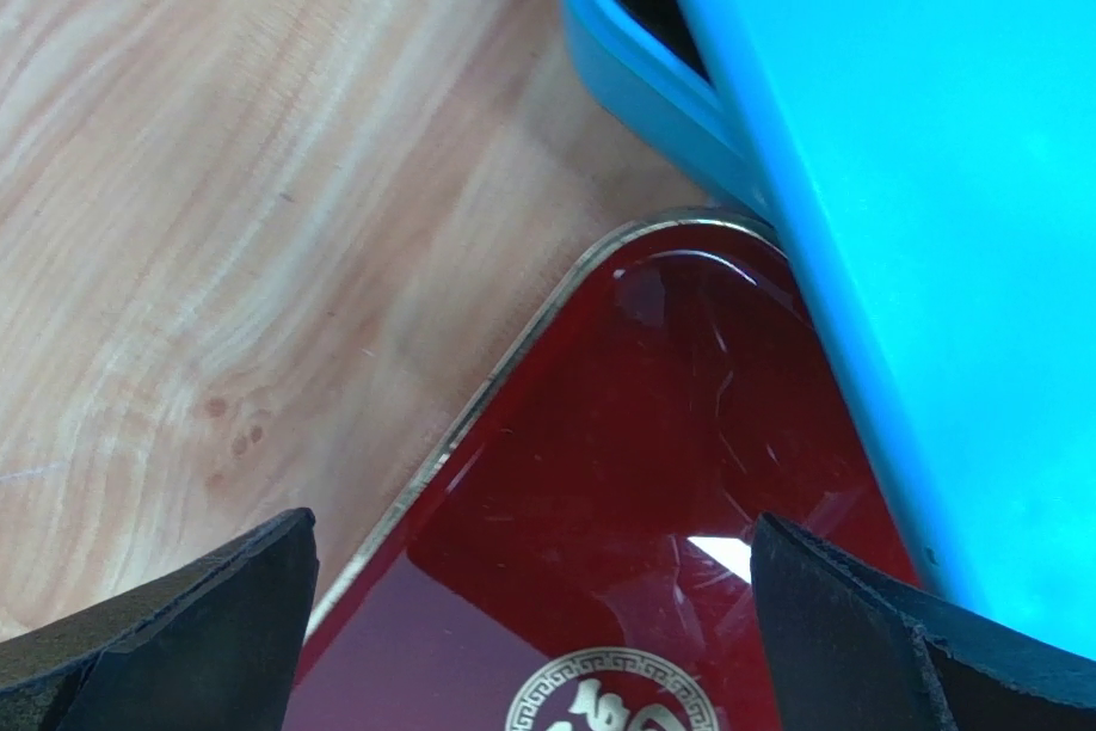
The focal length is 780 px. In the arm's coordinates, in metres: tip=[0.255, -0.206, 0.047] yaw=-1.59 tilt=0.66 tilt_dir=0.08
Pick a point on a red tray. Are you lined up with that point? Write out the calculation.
Red tray: pixel (478, 421)
Going straight down, the gripper lands at: (545, 484)
Error right in the picture ≈ -0.016 m
Error up in the picture ≈ 0.015 m
Picture right, in the arm's axes = (cos(yaw), sin(yaw)) = (cos(-1.59), sin(-1.59)) = (-0.019, -1.000)
Picture up, in the arm's axes = (-sin(yaw), cos(yaw)) = (1.000, -0.019)
Move = error right × picture right + error up × picture up = -0.016 × (-0.019, -1.000) + 0.015 × (1.000, -0.019) = (0.015, 0.016) m
New position = tip + move = (0.255, -0.206) + (0.015, 0.016) = (0.270, -0.190) m
Distance to move = √(0.015² + 0.016²) = 0.022 m
Lined up (within 0.02 m)? 0.022 ≥ 0.02, so no
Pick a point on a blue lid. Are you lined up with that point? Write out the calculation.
Blue lid: pixel (1016, 270)
Going straight down, the gripper lands at: (545, 484)
Error right in the picture ≈ 0.067 m
Error up in the picture ≈ 0.051 m
Picture right, in the arm's axes = (cos(yaw), sin(yaw)) = (cos(-1.59), sin(-1.59)) = (-0.019, -1.000)
Picture up, in the arm's axes = (-sin(yaw), cos(yaw)) = (1.000, -0.019)
Move = error right × picture right + error up × picture up = 0.067 × (-0.019, -1.000) + 0.051 × (1.000, -0.019) = (0.050, -0.068) m
New position = tip + move = (0.255, -0.206) + (0.050, -0.068) = (0.305, -0.274) m
Distance to move = √(0.050² + (-0.068)²) = 0.084 m
Lined up (within 0.02 m)? 0.084 ≥ 0.02, so no
